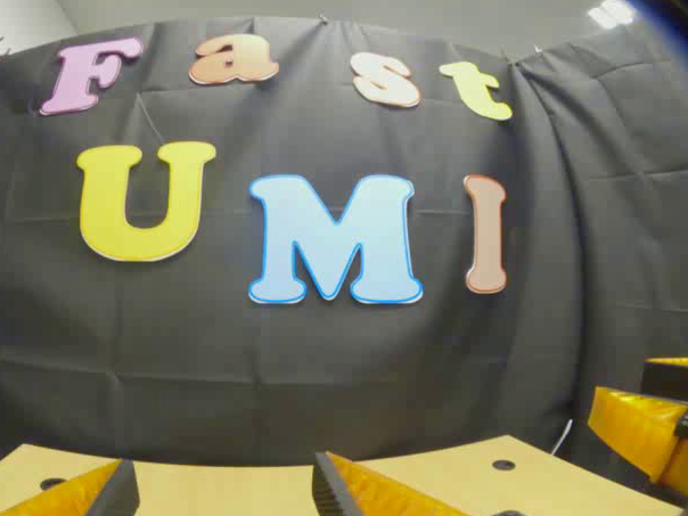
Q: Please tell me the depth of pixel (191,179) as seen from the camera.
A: 0.862 m
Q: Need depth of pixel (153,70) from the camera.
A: 0.904 m
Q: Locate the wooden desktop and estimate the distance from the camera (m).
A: (236,496), 0.502 m
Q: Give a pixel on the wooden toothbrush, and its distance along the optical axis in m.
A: I can't spot any wooden toothbrush.
